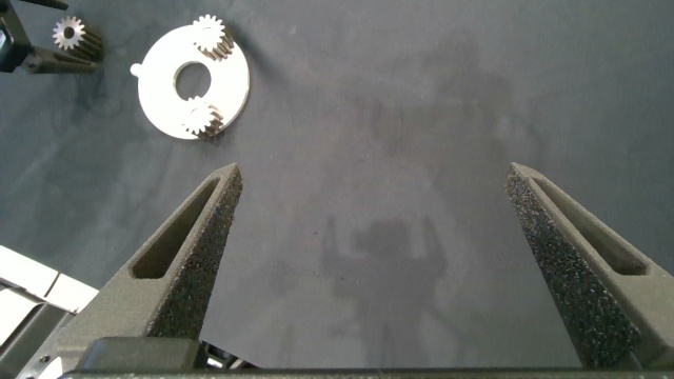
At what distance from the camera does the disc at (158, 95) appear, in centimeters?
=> The camera is 40.6 cm from the disc at (158, 95).
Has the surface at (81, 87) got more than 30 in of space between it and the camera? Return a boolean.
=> false
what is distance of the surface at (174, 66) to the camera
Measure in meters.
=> Close to 0.405 m.
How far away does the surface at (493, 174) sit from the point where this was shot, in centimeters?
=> I'd say 36.5 cm.
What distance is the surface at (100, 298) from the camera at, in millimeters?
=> I'd say 71 mm.
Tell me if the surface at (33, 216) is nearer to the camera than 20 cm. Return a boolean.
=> false
